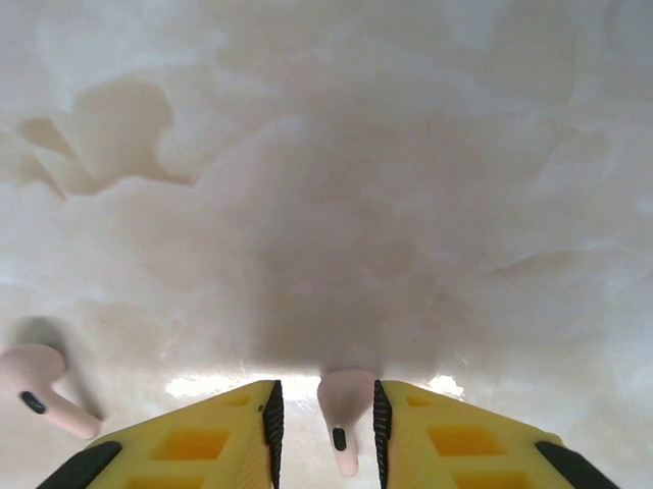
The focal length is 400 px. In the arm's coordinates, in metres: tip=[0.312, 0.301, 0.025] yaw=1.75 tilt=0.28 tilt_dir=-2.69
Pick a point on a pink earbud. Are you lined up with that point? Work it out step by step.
Pink earbud: pixel (343, 412)
Spot straight below the gripper: (333, 366)
Gap right in the picture ≈ 0.002 m
Gap up in the picture ≈ -0.011 m
Picture right, in the arm's axes = (cos(yaw), sin(yaw)) = (cos(1.75), sin(1.75)) = (-0.178, 0.984)
Picture up, in the arm's axes = (-sin(yaw), cos(yaw)) = (-0.984, -0.178)
Move = gap right × picture right + gap up × picture up = 0.002 × (-0.178, 0.984) + (-0.011) × (-0.984, -0.178) = (0.010, 0.004) m
Goal = tip + move = (0.312, 0.301) + (0.010, 0.004) = (0.322, 0.305) m
Distance to move = √(0.010² + 0.004²) = 0.011 m
Lined up (within 0.02 m)? 0.011 < 0.02, so yes
